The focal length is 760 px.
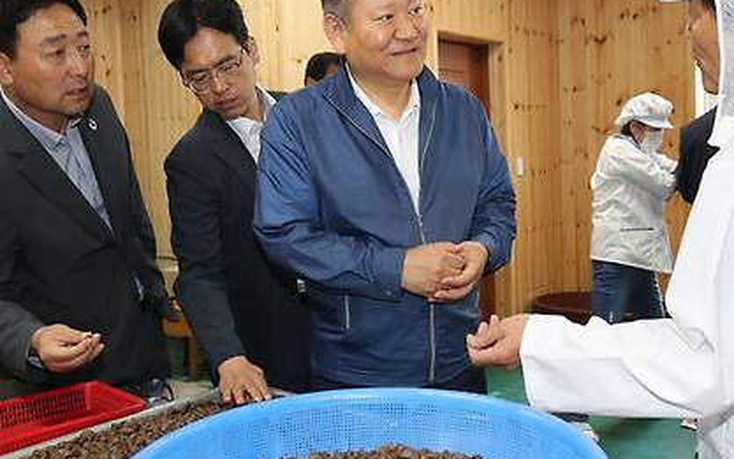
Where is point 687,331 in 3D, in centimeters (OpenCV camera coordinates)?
(44, 14, 103)

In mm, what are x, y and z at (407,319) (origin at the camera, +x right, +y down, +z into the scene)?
(89, 193, 1645)

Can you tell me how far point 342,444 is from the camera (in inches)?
44.7

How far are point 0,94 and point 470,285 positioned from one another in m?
1.15

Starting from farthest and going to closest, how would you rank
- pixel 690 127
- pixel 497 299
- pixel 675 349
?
pixel 497 299 → pixel 690 127 → pixel 675 349

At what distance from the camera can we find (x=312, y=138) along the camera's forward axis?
1.67 meters

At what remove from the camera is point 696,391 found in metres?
1.00

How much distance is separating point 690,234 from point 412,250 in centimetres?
62

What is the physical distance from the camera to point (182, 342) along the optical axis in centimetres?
554

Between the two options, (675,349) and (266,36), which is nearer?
(675,349)

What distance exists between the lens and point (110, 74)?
6743mm

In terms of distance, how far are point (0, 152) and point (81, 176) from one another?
0.20 metres

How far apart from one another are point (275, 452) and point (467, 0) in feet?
15.0

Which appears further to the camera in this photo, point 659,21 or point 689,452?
point 659,21

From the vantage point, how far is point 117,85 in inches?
266

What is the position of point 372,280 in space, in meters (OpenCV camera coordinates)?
(0.01, 0.10, 1.56)

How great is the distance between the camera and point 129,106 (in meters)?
6.79

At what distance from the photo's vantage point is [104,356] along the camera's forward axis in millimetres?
1725

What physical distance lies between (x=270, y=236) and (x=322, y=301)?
0.19 m

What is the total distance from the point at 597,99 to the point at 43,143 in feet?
16.4

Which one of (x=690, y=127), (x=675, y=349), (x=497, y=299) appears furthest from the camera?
(x=497, y=299)

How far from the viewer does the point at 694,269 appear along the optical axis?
3.39 ft

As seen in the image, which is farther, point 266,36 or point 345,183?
point 266,36
